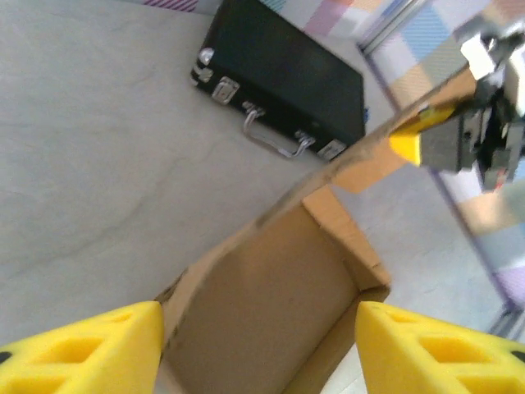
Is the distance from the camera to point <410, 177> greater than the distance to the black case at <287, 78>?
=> yes
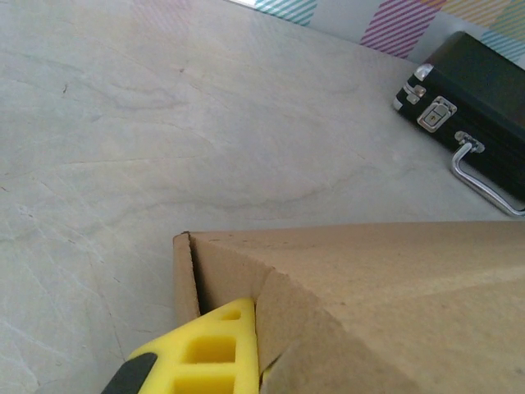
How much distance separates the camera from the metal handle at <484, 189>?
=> 14.3 inches
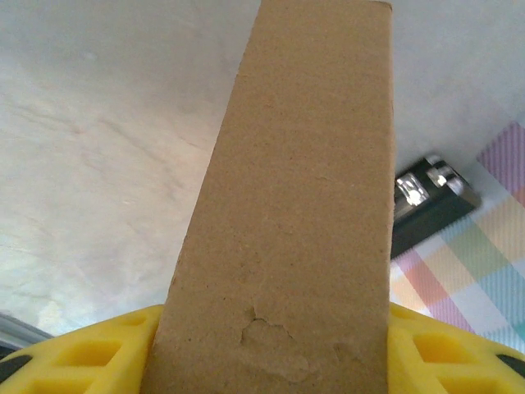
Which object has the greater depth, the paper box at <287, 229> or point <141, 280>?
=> point <141, 280>
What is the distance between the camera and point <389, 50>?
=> 4.0 inches
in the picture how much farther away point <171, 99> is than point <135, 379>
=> 5.8 inches
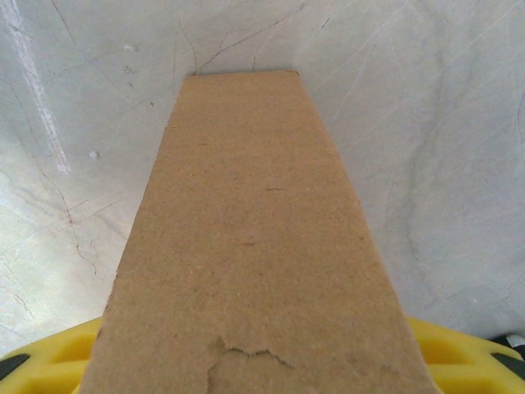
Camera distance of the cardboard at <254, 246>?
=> 2.7 inches
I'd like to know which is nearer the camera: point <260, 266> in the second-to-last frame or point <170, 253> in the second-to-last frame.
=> point <260, 266> in the second-to-last frame
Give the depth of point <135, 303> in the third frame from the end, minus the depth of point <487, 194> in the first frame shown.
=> -20.8 inches
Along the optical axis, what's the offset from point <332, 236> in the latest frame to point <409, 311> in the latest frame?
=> 8.9 inches
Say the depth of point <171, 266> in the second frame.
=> 8.5 inches
